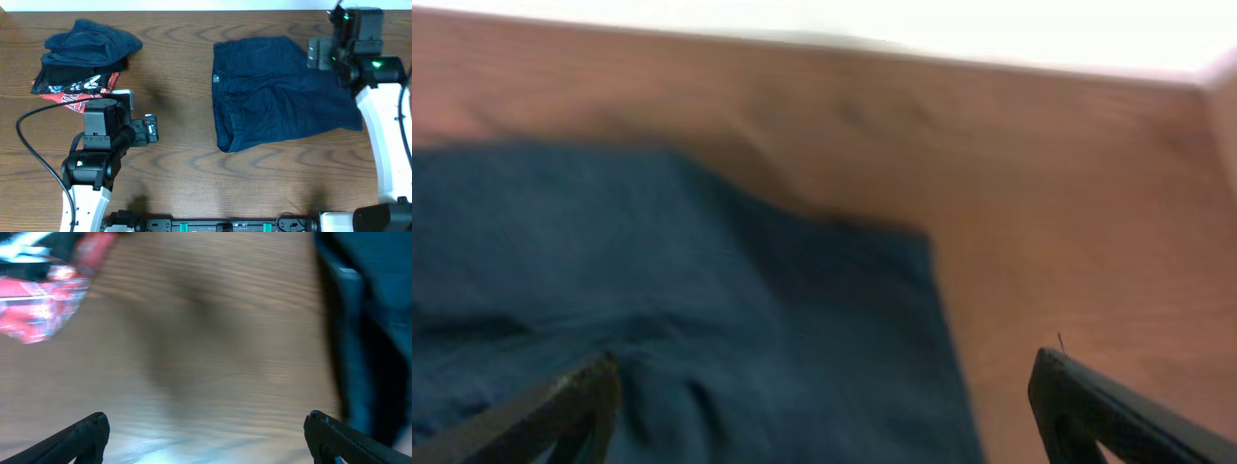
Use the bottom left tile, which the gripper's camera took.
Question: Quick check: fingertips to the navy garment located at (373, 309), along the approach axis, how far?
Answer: 25.8 centimeters or so.

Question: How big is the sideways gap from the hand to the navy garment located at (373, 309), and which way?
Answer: For the navy garment located at (373, 309): 26.7 centimeters to the right.

